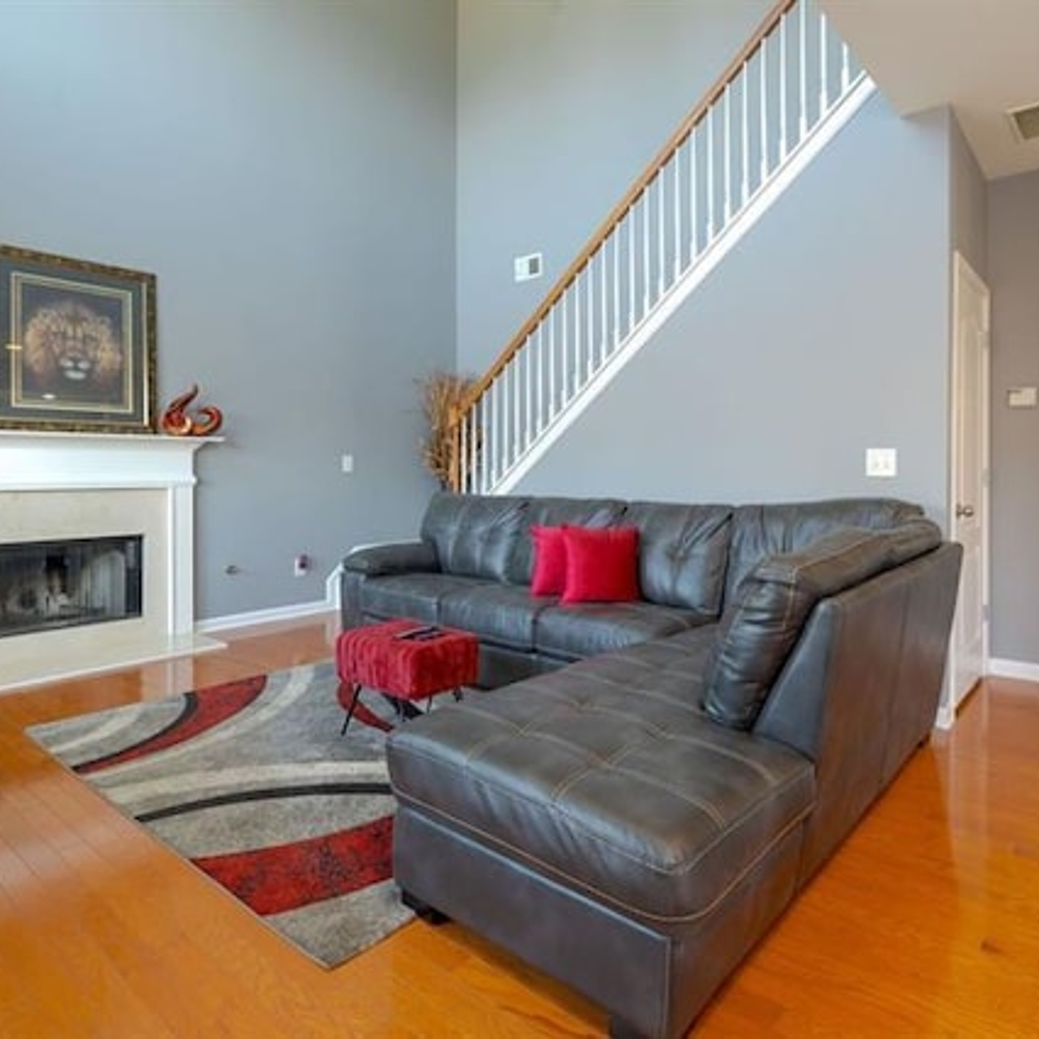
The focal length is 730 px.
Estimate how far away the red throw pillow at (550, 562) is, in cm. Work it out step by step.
Edge pixels: (549, 525), (547, 598)
Physical span ~ 36.9 cm
Span in the image = sqrt((549 - 547)**2 + (598 - 525)**2) = 73 px
Depth = focal length * physical span / span in the image = 730 * 36.9 / 73 = 369.0 cm
